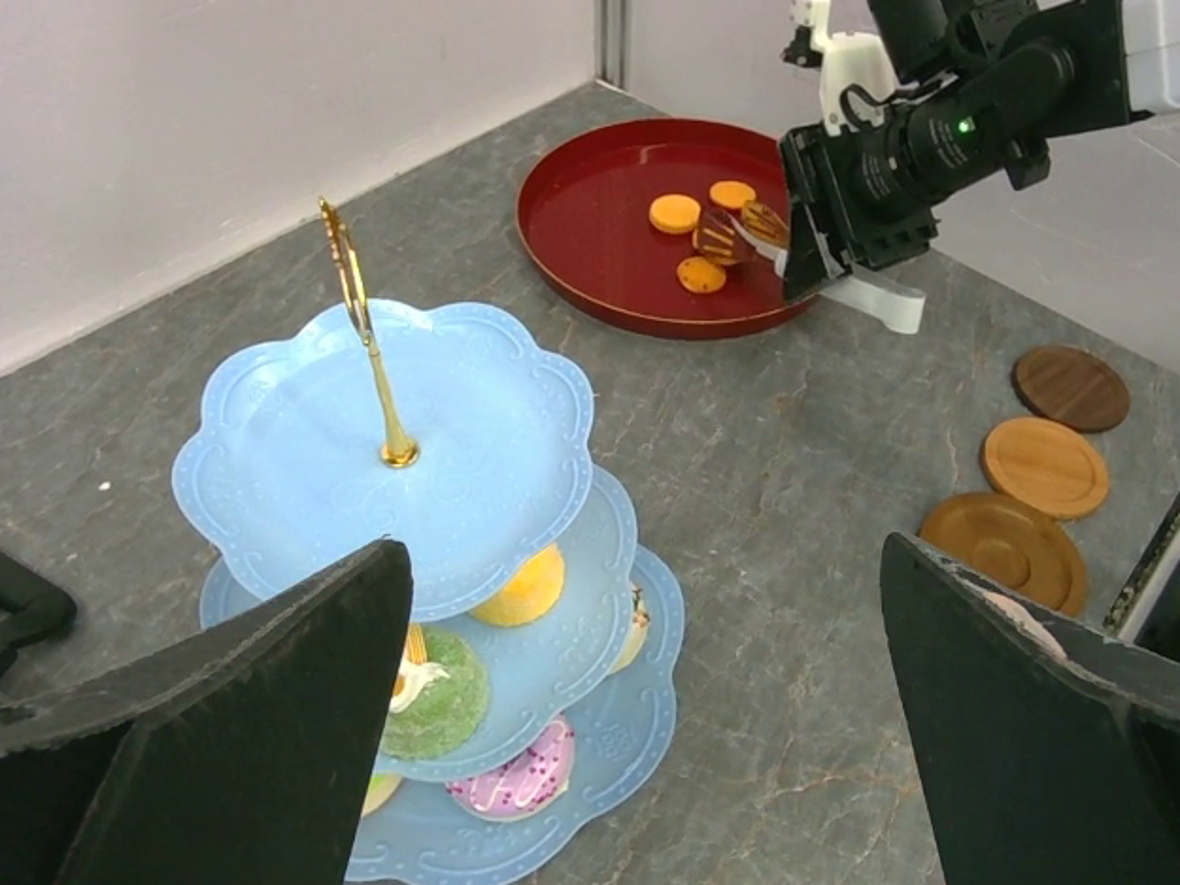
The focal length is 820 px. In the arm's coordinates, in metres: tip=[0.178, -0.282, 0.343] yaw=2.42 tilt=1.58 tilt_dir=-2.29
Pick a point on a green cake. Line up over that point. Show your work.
Green cake: at (431, 727)
Going straight down, the gripper lands: below the image
Error right in the image ≈ -0.082 m
Error up in the image ≈ 0.049 m
Image right, in the arm's axes = (cos(yaw), sin(yaw)) = (cos(2.42), sin(2.42)) = (-0.751, 0.661)
Image up, in the arm's axes = (-sin(yaw), cos(yaw)) = (-0.661, -0.751)
Move = error right × image right + error up × image up = -0.082 × (-0.751, 0.661) + 0.049 × (-0.661, -0.751) = (0.029, -0.091) m
Goal = tip + move = (0.178, -0.282) + (0.029, -0.091) = (0.207, -0.373) m
Distance to move = √(0.029² + (-0.091)²) = 0.096 m
Lined up before moving (within 0.02 m)? 0.096 ≥ 0.02, so no
